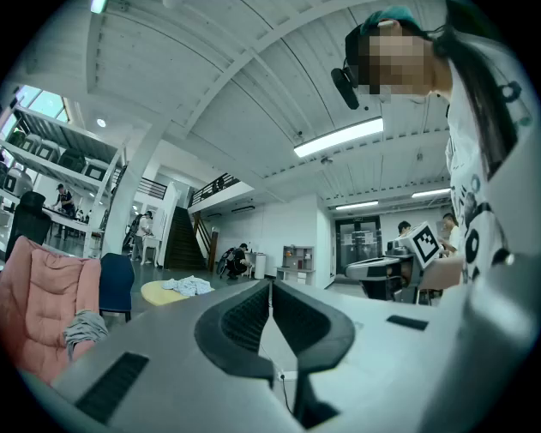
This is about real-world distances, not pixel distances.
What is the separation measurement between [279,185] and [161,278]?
142.32 inches

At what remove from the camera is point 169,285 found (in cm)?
76.6

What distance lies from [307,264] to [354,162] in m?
2.708

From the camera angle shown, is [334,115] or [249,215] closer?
[334,115]

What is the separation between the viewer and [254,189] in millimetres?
3320

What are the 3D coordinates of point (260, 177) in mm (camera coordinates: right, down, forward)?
(-259, -1002, 3163)

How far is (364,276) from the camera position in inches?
7.77

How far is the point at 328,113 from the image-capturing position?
55.83 inches

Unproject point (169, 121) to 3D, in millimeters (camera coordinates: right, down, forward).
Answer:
(-1649, -1559, 1462)

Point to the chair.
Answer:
[38,305]

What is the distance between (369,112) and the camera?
4.022 ft

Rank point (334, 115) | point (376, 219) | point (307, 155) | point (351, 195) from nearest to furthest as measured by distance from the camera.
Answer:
point (334, 115)
point (307, 155)
point (351, 195)
point (376, 219)

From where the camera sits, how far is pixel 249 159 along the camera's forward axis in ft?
8.339

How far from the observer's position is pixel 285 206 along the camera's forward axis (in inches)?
164.90

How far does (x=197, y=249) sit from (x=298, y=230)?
12.415 ft

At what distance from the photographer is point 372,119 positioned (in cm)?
103.2

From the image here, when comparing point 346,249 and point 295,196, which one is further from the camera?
point 346,249

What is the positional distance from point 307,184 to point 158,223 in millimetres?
5313
